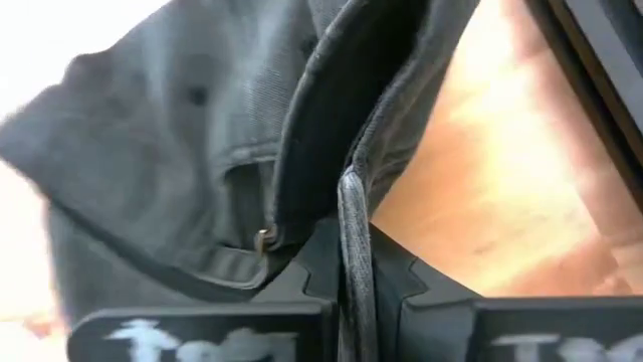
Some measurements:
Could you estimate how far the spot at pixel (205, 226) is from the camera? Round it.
7 inches.
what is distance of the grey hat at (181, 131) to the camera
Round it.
7 inches.
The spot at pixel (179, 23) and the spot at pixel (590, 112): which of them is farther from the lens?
The spot at pixel (179, 23).
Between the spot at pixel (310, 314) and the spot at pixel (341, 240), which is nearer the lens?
The spot at pixel (310, 314).
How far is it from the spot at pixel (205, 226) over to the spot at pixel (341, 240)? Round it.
4 inches.
